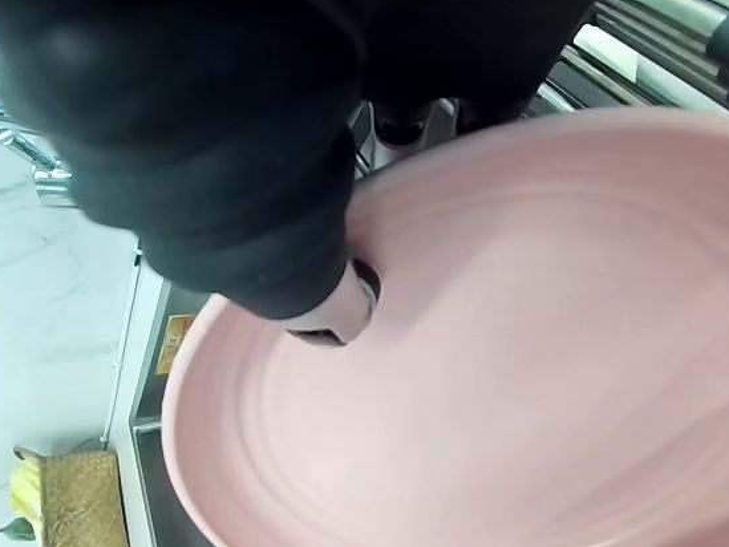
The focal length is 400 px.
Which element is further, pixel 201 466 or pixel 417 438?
pixel 417 438

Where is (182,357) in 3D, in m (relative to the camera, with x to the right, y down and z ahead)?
(-0.047, 0.022, 0.099)

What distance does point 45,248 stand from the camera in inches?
15.85

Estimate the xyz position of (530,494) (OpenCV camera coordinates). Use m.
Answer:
(0.077, 0.102, 0.183)

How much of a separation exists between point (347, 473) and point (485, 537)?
7.8 centimetres

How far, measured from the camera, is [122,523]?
0.612m

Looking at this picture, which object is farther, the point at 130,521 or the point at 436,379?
the point at 130,521

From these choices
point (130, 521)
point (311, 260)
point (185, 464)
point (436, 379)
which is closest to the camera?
point (311, 260)

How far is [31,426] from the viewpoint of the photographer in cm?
58.7

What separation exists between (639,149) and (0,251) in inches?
20.38

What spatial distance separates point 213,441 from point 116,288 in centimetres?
44.8

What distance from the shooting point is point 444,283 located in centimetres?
13.6

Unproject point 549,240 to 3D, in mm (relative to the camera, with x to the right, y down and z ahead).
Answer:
(57, -10, 130)

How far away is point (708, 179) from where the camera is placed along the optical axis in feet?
0.372

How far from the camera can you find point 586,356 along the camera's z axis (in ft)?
0.517

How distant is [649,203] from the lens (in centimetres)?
12.2

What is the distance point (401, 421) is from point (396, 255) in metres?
0.080

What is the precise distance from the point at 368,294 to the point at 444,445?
100 mm

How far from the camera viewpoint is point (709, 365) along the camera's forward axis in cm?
15.4

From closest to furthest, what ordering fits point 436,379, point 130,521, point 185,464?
point 185,464, point 436,379, point 130,521

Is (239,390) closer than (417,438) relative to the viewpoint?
Yes

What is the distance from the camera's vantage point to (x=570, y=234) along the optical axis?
12.9 centimetres

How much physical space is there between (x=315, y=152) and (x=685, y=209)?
12.0 cm
